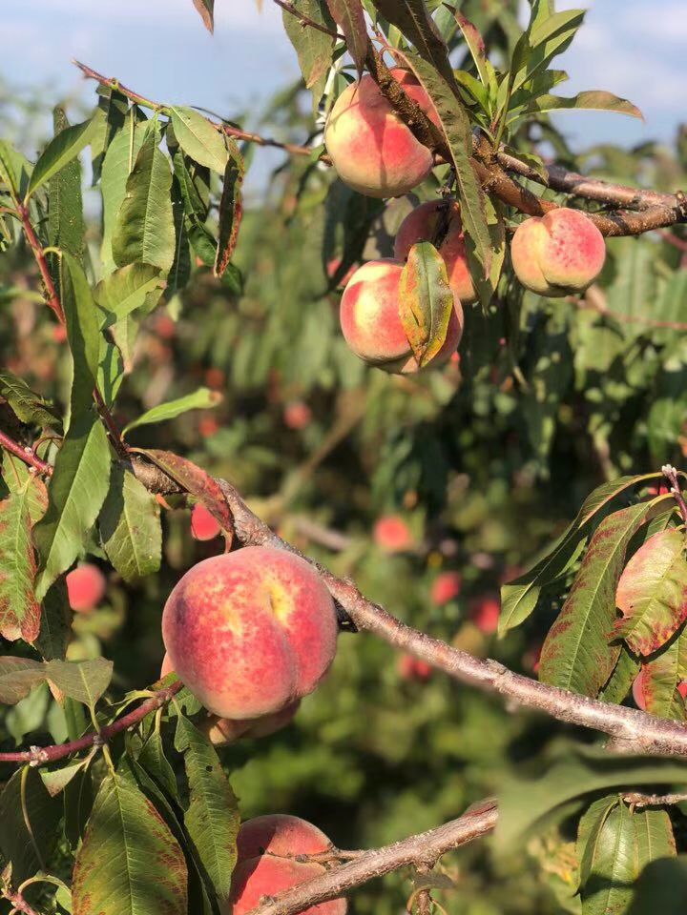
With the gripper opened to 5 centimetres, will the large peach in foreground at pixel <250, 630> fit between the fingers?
nope
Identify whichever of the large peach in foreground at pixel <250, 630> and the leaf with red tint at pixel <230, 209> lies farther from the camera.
the leaf with red tint
